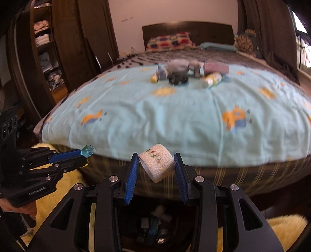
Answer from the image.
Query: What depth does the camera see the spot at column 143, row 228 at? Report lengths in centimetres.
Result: roughly 39.2 cm
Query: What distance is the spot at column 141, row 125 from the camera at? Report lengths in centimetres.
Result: roughly 20.1 cm
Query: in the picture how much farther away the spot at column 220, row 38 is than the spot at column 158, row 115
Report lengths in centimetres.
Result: roughly 105.2 cm
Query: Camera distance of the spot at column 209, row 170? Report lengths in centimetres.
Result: roughly 15.3 cm
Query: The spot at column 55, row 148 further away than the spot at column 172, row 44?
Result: no
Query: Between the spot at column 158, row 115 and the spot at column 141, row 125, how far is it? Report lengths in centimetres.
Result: roughly 3.4 cm
